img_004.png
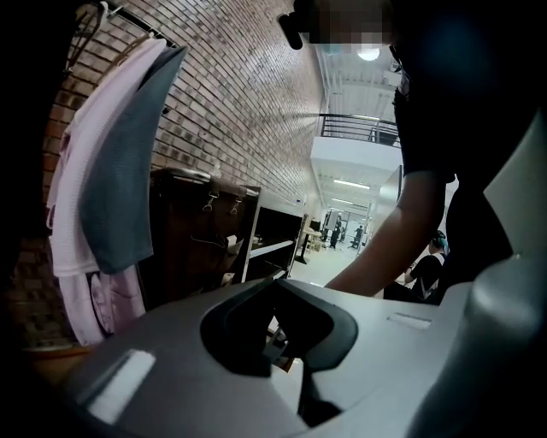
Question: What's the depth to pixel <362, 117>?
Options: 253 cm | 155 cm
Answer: 253 cm

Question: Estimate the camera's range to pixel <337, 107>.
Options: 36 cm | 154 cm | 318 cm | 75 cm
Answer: 318 cm

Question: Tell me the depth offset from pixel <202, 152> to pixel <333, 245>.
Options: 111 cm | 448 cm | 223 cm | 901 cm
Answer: 448 cm

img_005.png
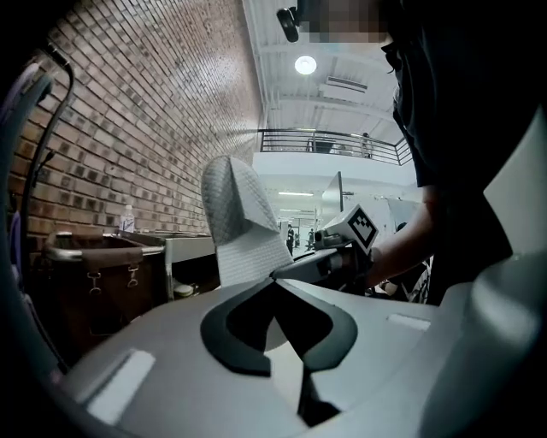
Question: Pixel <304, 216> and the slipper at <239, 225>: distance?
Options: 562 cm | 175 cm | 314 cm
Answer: 562 cm

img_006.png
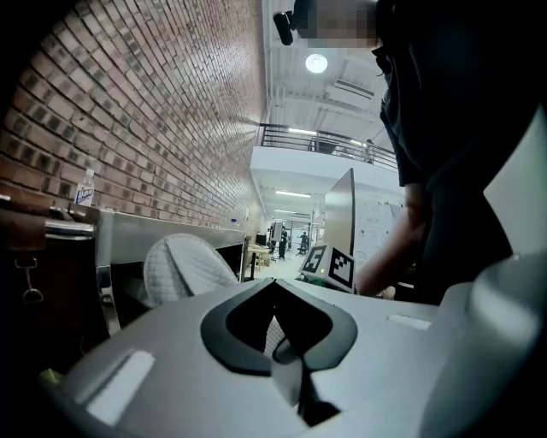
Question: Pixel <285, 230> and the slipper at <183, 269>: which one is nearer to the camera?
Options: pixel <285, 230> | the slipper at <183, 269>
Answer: the slipper at <183, 269>

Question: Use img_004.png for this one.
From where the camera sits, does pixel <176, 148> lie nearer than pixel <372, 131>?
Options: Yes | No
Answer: Yes

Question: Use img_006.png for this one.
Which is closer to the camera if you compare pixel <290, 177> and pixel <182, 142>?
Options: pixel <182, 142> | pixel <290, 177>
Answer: pixel <182, 142>

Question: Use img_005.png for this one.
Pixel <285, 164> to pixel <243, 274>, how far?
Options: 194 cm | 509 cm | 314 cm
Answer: 314 cm

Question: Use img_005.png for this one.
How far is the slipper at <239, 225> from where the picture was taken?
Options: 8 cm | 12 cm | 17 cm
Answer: 17 cm

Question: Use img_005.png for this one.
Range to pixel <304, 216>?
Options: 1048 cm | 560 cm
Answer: 560 cm

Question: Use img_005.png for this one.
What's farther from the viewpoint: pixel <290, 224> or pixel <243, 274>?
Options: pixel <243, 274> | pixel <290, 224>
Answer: pixel <290, 224>

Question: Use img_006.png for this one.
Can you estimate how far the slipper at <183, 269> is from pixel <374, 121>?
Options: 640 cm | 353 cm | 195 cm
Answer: 640 cm

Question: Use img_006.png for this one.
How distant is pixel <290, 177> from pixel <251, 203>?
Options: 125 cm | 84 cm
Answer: 125 cm

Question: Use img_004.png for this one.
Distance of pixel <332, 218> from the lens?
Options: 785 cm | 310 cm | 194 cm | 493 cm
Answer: 493 cm

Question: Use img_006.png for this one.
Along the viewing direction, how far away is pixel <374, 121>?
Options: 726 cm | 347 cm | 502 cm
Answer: 347 cm

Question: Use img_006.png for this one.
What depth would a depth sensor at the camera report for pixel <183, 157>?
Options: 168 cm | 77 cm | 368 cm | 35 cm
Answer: 77 cm

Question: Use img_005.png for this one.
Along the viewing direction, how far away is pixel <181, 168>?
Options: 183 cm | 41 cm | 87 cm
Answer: 87 cm

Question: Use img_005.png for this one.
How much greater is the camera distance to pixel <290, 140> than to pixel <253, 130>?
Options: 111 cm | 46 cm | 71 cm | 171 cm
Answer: 46 cm

